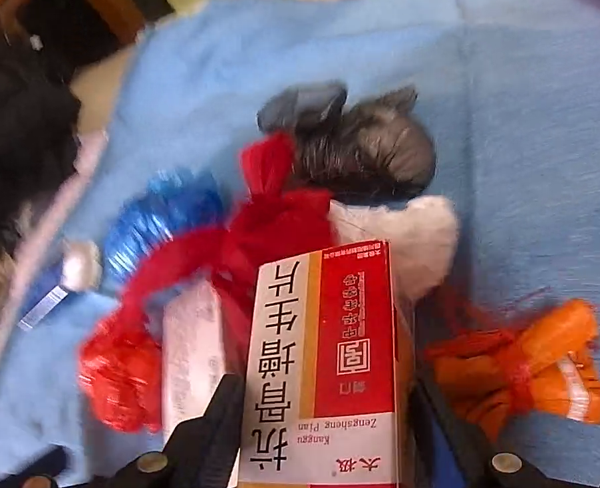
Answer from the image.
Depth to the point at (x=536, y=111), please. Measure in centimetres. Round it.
Somewhere near 21 centimetres.
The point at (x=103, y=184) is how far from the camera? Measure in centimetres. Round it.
Roughly 49 centimetres from the viewpoint.
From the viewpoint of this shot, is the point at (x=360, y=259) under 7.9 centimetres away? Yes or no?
No.
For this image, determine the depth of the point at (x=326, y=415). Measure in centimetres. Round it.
That's 10 centimetres.
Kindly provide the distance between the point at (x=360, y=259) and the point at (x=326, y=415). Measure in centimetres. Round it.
That's roughly 5 centimetres.
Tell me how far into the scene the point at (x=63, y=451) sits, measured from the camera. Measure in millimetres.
Its depth is about 197 millimetres.
